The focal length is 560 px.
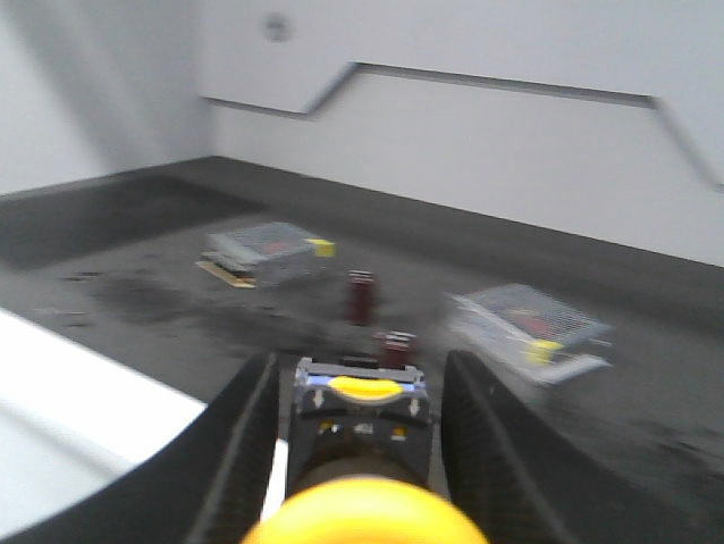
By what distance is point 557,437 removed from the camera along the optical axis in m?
0.086

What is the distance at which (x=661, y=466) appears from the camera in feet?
1.425

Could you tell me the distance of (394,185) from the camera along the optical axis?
110.9 centimetres

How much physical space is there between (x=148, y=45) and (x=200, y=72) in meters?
0.143

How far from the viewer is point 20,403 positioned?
1.331 feet

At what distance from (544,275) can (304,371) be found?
70.6 cm

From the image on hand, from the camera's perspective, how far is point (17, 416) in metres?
0.420

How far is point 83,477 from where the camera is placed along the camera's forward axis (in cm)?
40.7

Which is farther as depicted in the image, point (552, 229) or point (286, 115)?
point (286, 115)

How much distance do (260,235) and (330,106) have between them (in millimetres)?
499

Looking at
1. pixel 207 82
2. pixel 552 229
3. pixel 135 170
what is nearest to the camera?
pixel 552 229

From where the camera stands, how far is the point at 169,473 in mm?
74

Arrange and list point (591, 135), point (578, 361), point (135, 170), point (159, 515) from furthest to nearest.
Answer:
point (135, 170)
point (591, 135)
point (578, 361)
point (159, 515)

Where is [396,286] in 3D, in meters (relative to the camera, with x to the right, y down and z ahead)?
(0.043, 0.018, 0.693)

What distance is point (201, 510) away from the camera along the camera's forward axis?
2.57 inches

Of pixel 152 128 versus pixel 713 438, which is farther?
pixel 152 128

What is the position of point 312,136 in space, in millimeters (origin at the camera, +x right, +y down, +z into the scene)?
(-103, -281, 1156)

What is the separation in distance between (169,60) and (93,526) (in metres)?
1.192

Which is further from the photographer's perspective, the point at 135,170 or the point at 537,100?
the point at 135,170

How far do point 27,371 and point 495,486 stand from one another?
0.442 meters

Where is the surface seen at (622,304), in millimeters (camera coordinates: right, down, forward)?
(326, 41, 709)

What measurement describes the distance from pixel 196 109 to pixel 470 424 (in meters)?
1.225

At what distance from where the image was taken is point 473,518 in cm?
9.7
